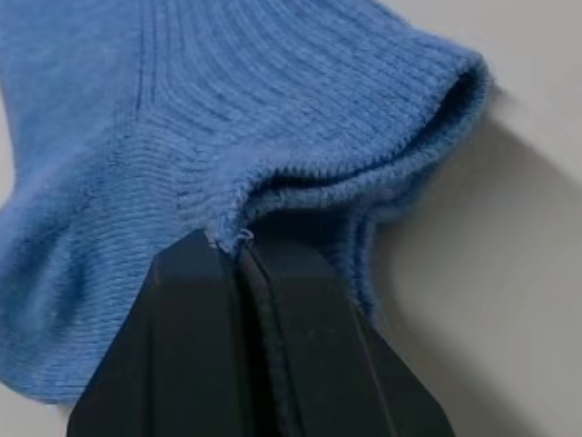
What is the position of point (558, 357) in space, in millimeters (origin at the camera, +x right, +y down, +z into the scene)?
(39, 20, 118)

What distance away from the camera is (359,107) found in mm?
123

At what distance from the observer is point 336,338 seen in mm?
72

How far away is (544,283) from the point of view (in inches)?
4.80

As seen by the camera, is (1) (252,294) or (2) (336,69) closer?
(1) (252,294)

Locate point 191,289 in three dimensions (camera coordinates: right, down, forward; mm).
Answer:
(-10, 7, 75)

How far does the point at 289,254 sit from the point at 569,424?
55 millimetres

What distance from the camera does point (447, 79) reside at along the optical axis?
118 mm

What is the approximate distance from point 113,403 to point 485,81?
0.083m

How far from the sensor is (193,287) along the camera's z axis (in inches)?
2.95

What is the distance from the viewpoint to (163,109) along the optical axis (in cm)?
14.2

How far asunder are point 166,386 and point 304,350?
0.044 ft

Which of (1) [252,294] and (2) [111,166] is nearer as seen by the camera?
(1) [252,294]

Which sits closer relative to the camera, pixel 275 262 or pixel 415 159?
pixel 275 262

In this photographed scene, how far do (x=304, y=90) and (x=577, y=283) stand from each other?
0.173 ft

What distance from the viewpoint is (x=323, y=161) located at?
11.3 cm

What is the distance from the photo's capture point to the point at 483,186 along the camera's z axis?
128 mm

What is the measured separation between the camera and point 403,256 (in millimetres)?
126

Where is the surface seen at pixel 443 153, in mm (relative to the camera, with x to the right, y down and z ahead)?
(23, -10, 119)

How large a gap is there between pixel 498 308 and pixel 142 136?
69 millimetres
